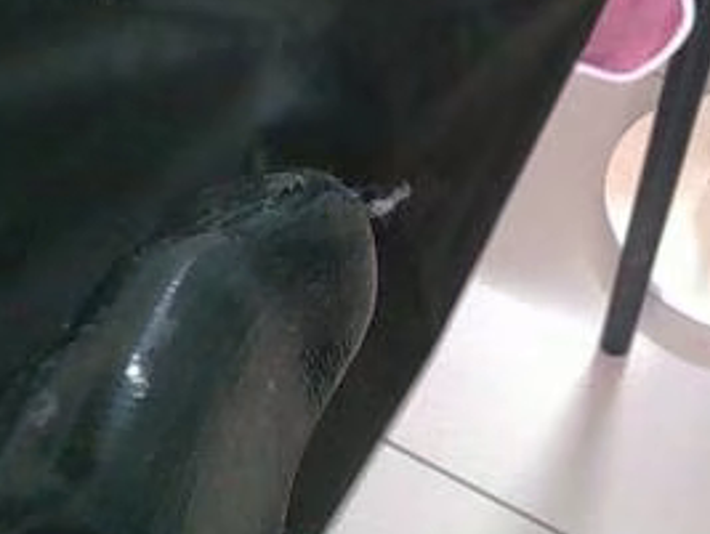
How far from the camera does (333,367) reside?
9.7 cm

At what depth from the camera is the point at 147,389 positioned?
0.068m

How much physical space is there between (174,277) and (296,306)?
0.040 ft

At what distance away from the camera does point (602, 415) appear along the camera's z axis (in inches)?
38.00

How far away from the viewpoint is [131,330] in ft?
0.233

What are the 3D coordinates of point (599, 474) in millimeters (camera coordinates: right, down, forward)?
(211, 180, 936)

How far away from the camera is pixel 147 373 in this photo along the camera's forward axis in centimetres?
6.8

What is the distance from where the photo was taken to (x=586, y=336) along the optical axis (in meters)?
1.011

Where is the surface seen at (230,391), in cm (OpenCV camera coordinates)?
(-0.8, 0.8, 7.2)

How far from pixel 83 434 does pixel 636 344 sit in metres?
0.976

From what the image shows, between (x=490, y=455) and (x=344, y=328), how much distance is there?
0.876 metres

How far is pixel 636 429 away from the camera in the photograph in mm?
957

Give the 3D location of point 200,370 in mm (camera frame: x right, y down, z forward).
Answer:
(-9, 6, 70)

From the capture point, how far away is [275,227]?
0.086m

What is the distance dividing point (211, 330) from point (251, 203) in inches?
0.71

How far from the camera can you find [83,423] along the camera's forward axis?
0.215ft
